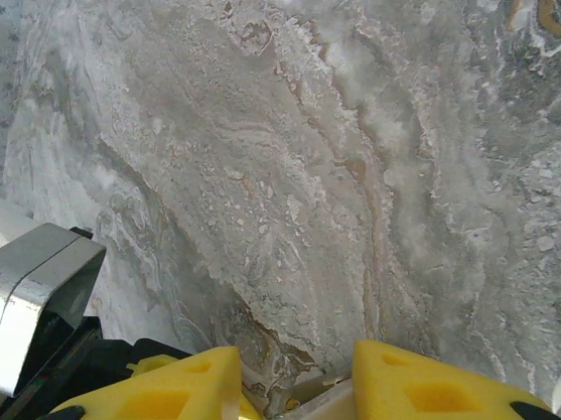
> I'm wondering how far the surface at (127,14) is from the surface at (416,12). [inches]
8.9 inches
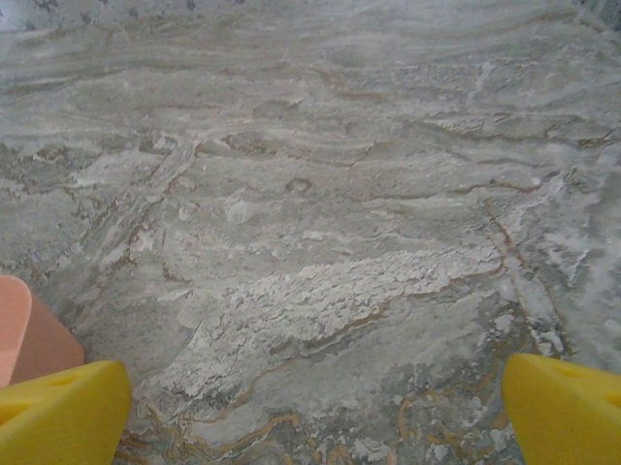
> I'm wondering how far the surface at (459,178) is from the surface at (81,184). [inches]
8.8 inches
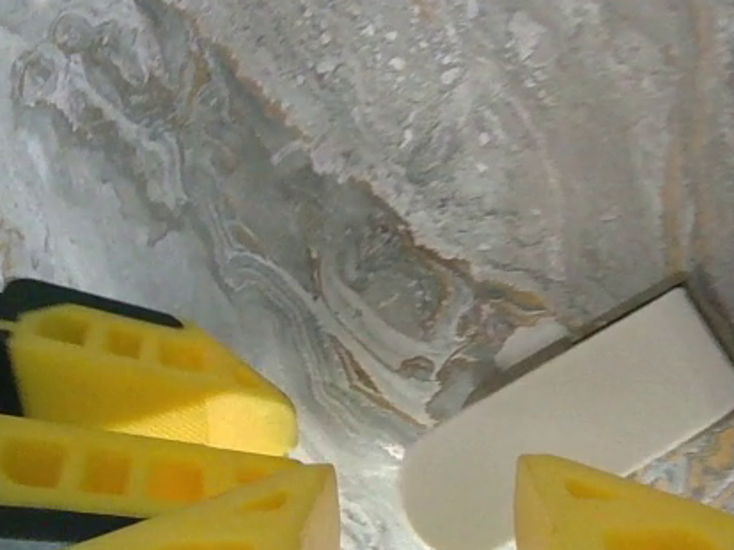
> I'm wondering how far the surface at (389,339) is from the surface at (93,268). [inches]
4.8 inches
